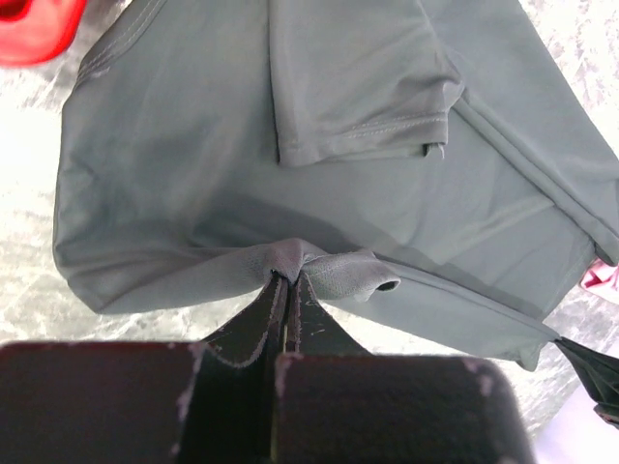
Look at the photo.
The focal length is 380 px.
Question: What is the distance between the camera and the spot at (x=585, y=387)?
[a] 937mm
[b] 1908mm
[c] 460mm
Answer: c

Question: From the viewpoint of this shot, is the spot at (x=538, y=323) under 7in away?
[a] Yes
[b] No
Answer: b

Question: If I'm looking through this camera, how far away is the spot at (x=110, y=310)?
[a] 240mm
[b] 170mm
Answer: a

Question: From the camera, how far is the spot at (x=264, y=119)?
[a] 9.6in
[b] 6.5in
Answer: a

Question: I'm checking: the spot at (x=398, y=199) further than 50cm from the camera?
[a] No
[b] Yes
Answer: a

